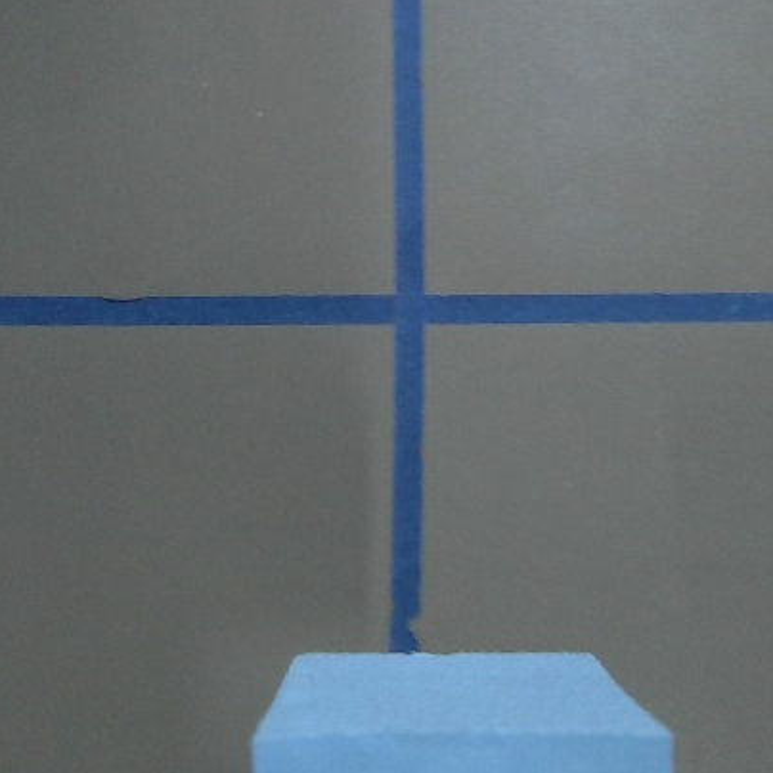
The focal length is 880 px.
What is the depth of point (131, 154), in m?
0.309
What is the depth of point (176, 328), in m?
0.302
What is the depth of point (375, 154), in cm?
31.2
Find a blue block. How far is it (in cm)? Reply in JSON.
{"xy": [469, 728], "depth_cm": 12.8}
